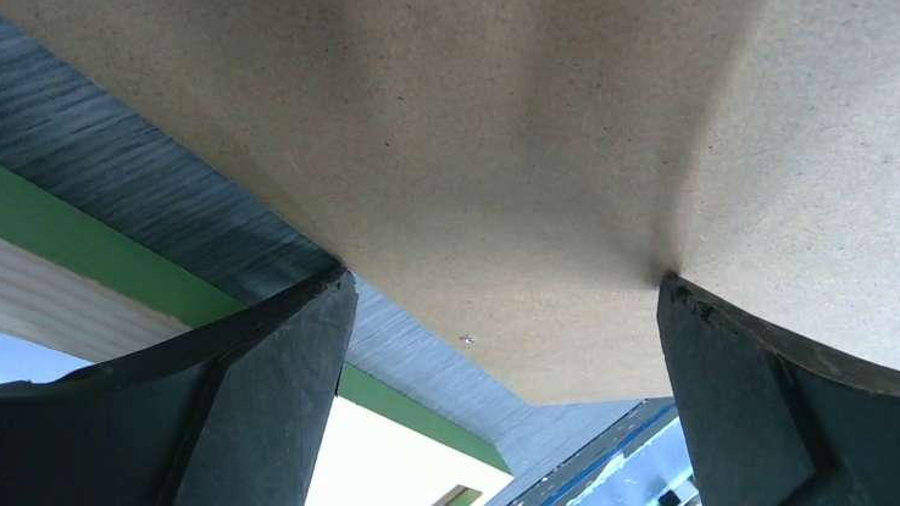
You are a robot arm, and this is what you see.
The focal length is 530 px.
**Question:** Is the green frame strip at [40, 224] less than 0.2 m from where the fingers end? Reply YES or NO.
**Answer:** YES.

